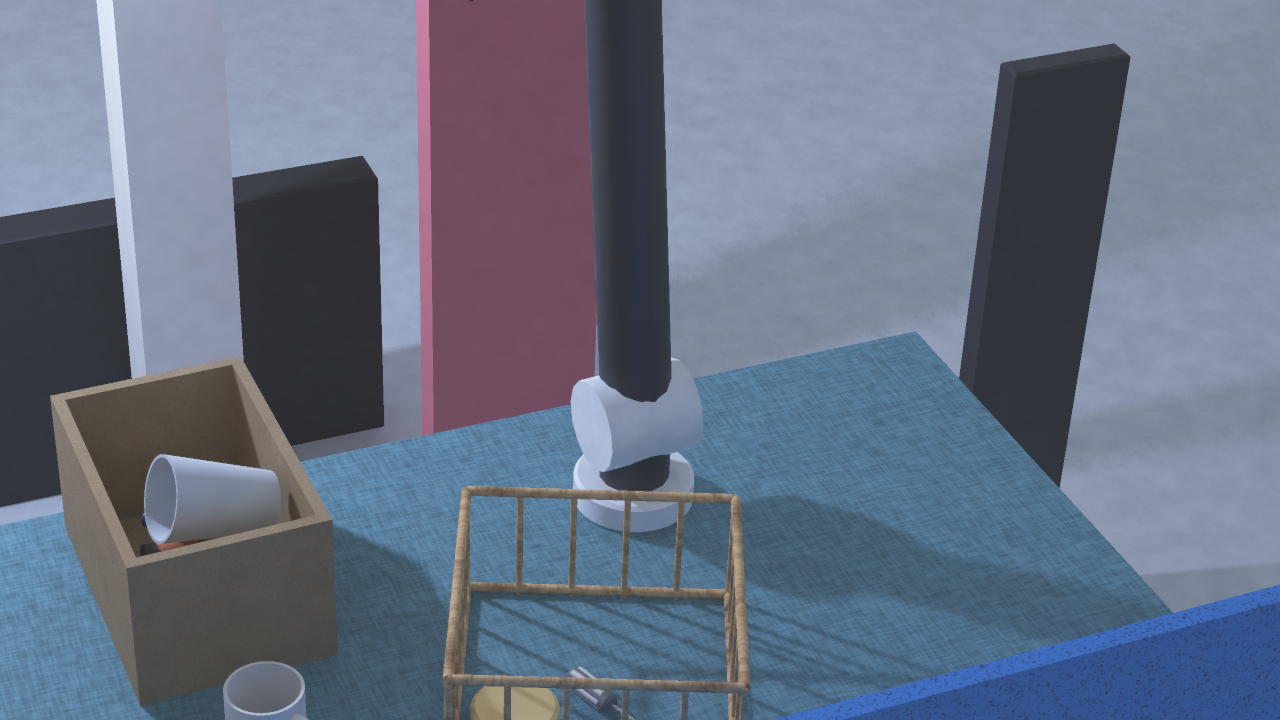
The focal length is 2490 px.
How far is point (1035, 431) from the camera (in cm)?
370.4
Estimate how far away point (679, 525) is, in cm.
251.1
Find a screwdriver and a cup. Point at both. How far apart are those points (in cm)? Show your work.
Screwdriver: at (595, 696), depth ≈ 241.1 cm
Cup: at (207, 499), depth ≈ 239.7 cm
Gap across the image ≈ 42.0 cm
Depth gap = 241.1 − 239.7 = 1.4 cm
Distance = √(gap across the image² + depth gap²) = √(42.0² + 1.4²) = 42.0 cm
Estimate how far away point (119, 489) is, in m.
2.613
